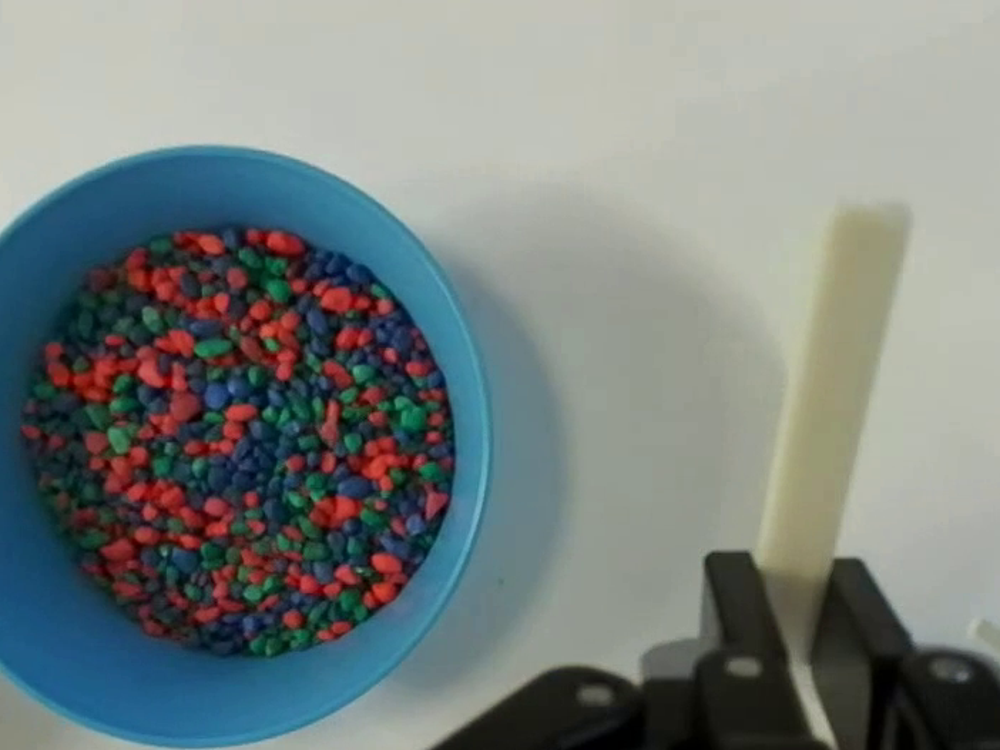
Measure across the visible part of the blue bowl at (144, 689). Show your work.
Actual span ≈ 18.1 cm
Edges: (201, 147), (201, 746)
Apparent span = 746 - 147 = 599 px
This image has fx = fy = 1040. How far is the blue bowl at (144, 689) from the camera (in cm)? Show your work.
Distance = focal length × actual span / apparent span = 1040 × 18.1 / 599 = 31.4 cm
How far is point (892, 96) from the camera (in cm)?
36.1
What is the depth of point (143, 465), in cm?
35.3
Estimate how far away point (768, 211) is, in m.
0.363
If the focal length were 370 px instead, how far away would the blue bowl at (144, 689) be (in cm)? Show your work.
Distance = focal length × actual span / apparent span = 370 × 18.1 / 599 = 11.2 cm
